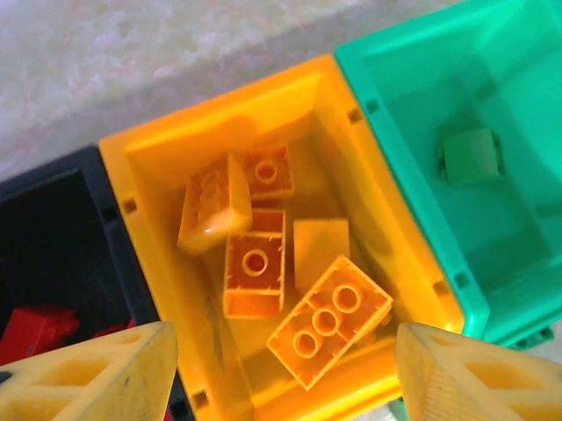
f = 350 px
To line the gripper up with the orange-yellow plastic bin at pixel [305, 107], it should move 10 millimeters right and 29 millimeters up.
The lateral shift required before the jaws line up with the small square green lego at pixel [471, 157] is 116 millimeters right.
The yellow-orange plastic lego brick at pixel [344, 306] lies roughly 82 millimeters from the fingertips.
